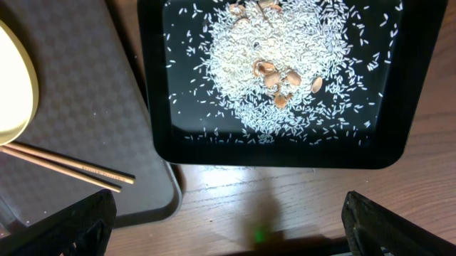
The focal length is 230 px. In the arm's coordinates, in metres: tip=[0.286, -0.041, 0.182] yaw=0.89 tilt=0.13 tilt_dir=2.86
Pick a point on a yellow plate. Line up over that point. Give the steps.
Yellow plate: pixel (18, 75)
Spot straight below the gripper: (234, 106)
Error right in the picture ≈ -0.265 m
Error up in the picture ≈ 0.036 m
Picture right, in the arm's axes = (cos(yaw), sin(yaw)) = (cos(0.89), sin(0.89)) = (0.629, 0.777)
Picture up, in the arm's axes = (-sin(yaw), cos(yaw)) = (-0.777, 0.629)
Move = error right × picture right + error up × picture up = -0.265 × (0.629, 0.777) + 0.036 × (-0.777, 0.629) = (-0.195, -0.183) m
New position = tip + move = (0.286, -0.041) + (-0.195, -0.183) = (0.091, -0.224) m
Length of the move = √((-0.195)² + (-0.183)²) = 0.267 m
Lined up before the move (within 0.02 m)? 0.267 ≥ 0.02, so no
